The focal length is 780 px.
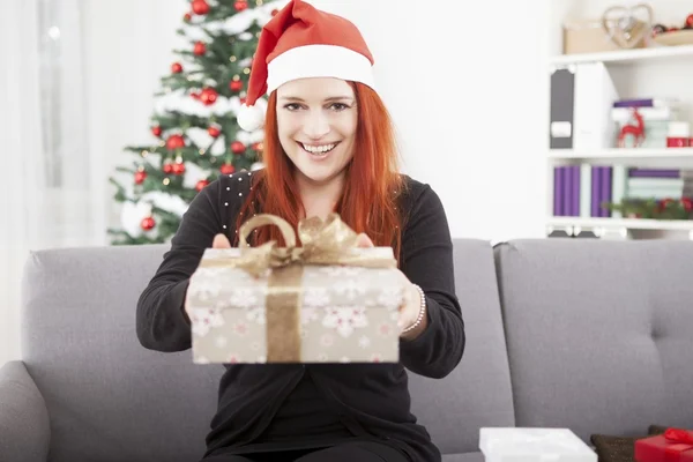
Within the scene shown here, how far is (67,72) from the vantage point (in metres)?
3.59

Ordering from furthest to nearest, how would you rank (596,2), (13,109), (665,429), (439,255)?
(596,2)
(13,109)
(665,429)
(439,255)

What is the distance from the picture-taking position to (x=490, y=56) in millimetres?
4223

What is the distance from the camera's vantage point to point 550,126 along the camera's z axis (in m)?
3.76

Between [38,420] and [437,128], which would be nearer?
[38,420]

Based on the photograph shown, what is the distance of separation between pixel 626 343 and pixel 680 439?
360 millimetres

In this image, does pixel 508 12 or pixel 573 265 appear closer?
pixel 573 265

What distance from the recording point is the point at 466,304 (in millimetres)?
1819

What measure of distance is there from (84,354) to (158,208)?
1.68 m

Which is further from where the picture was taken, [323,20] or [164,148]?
[164,148]

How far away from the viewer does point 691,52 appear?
342 cm

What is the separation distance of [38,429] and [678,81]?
10.7 feet

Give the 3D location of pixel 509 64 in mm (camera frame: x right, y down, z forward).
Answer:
(867, -885, 4152)

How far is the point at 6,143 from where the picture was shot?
3297 millimetres

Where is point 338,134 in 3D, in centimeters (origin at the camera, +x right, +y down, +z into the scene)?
(-1, -18, 143)

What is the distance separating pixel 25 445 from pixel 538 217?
290cm

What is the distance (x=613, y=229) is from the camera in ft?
12.0

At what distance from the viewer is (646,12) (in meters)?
3.73

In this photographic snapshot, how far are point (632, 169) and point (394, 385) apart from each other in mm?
2620

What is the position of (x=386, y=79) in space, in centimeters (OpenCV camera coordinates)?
(23, -87, 450)

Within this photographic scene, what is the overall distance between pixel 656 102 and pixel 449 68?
1.20 metres

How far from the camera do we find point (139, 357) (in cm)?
170

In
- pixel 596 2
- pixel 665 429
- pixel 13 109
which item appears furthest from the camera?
pixel 596 2
